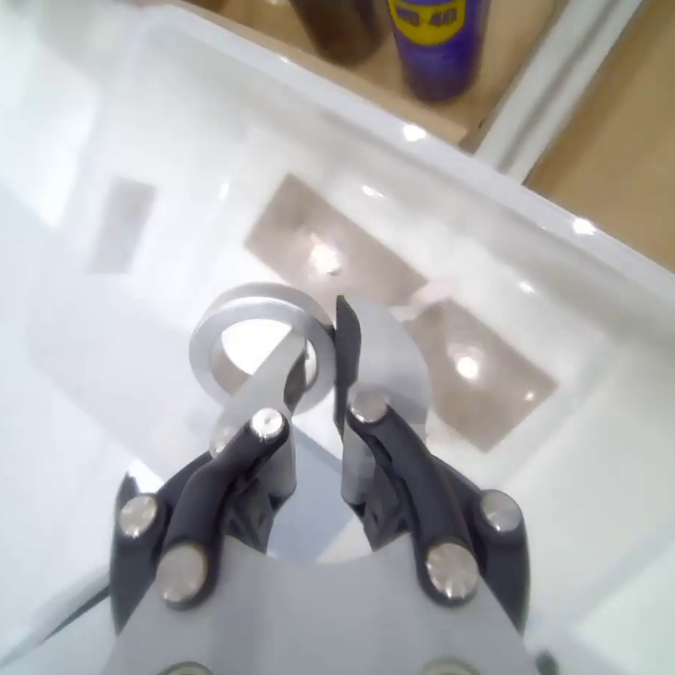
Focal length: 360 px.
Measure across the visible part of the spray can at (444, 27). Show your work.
True size ≈ 4.0 cm
Edges: (393, 27), (486, 27)
Size in the image = 486 - 393 = 93 px
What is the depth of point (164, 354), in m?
0.294
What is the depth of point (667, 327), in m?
0.182
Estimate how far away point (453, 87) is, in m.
0.188
